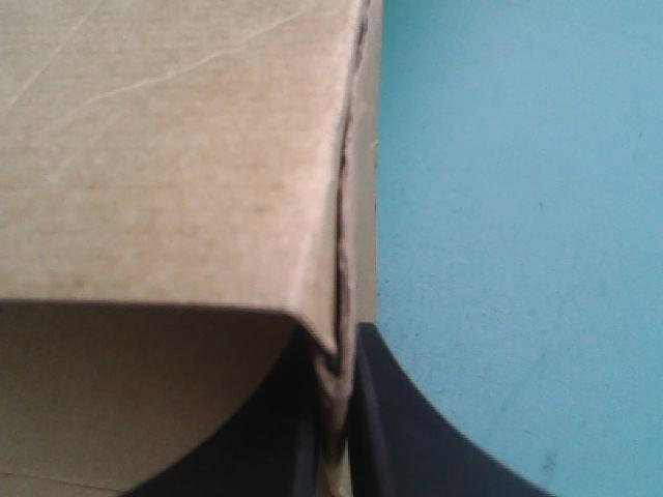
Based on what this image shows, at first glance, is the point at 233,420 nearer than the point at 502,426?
Yes

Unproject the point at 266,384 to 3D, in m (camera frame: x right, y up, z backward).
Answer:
(-0.011, -0.028, -0.089)

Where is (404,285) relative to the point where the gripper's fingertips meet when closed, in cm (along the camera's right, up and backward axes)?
(4.2, -0.4, -17.9)

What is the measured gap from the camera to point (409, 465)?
66 mm

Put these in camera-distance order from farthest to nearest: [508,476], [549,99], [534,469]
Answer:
[549,99], [534,469], [508,476]

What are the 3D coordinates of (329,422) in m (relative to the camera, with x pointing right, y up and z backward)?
(0.000, -0.036, -0.092)

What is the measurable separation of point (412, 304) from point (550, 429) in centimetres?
9.3

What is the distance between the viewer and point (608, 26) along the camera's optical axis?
0.381 meters

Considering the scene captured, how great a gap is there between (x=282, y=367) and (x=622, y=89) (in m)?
0.356

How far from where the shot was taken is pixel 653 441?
10.37 inches

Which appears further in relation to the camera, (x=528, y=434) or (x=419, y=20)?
(x=419, y=20)

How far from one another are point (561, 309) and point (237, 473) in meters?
0.272

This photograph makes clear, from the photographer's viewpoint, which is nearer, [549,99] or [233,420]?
[233,420]

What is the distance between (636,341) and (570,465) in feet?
0.259

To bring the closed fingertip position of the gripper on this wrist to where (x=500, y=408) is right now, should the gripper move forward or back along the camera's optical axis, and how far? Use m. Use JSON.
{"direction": "forward", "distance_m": 0.149}

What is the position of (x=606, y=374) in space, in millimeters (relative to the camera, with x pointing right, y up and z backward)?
(148, -81, -278)

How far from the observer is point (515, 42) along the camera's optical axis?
37.8 cm

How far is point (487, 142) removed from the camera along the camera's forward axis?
0.342 metres

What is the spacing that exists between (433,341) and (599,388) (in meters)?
0.089

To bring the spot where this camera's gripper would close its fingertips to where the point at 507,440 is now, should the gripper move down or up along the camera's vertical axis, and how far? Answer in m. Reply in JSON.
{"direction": "down", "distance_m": 0.079}

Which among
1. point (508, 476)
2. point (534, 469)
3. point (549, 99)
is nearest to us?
point (508, 476)

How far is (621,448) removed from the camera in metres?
0.262

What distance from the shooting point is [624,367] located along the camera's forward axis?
27.9 cm

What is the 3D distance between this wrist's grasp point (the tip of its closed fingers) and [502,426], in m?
0.185

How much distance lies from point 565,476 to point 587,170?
0.183 metres

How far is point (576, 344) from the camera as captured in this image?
28.5 centimetres

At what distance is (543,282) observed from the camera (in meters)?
0.300
